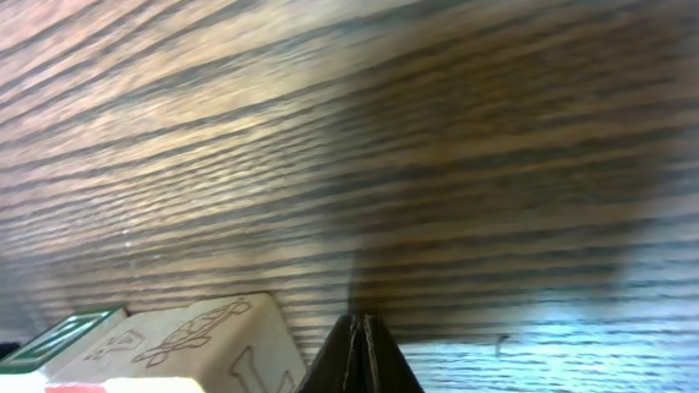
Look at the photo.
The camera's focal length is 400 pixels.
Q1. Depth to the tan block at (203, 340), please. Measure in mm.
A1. Roughly 95 millimeters.

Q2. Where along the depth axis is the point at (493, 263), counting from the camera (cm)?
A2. About 8.2 centimeters from the camera.

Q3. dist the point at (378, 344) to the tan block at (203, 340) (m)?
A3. roughly 0.045 meters

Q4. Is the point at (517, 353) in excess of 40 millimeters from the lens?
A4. yes

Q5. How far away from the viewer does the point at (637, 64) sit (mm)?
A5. Its depth is about 61 millimeters.

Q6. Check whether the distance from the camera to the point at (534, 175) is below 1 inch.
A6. no

